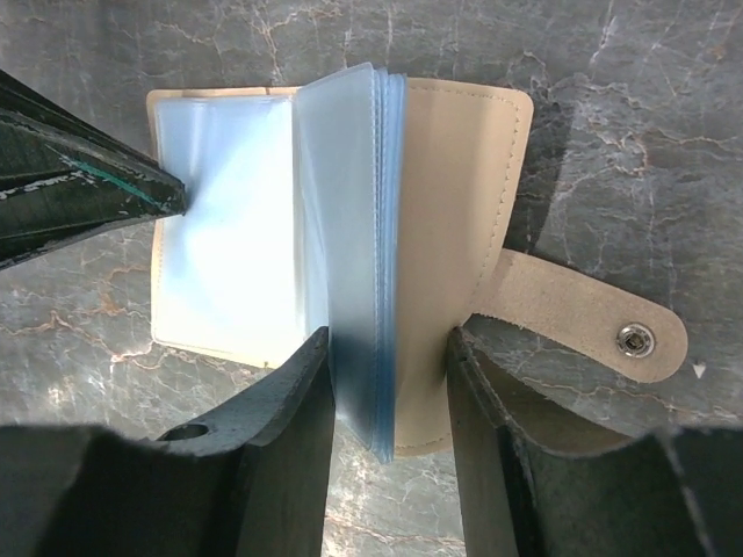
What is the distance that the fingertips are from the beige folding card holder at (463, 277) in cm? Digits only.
2.7
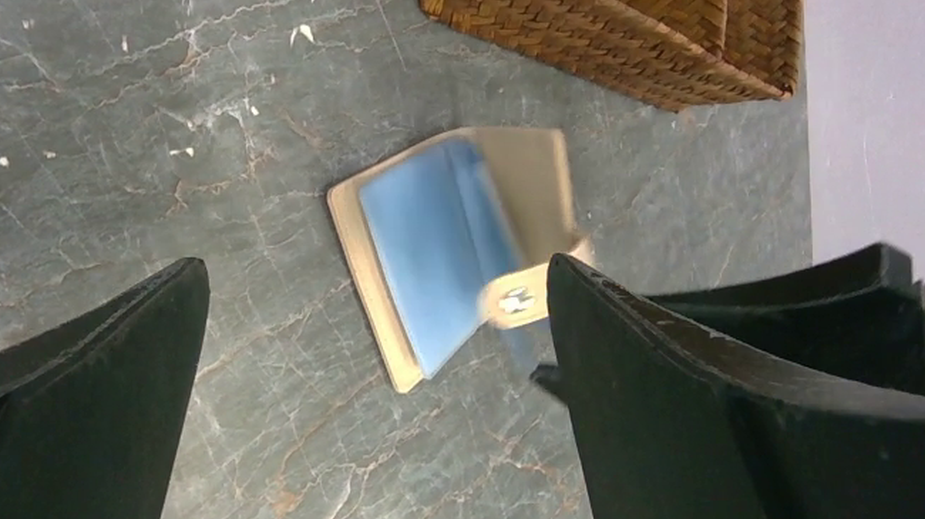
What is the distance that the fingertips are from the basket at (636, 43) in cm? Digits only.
22.5
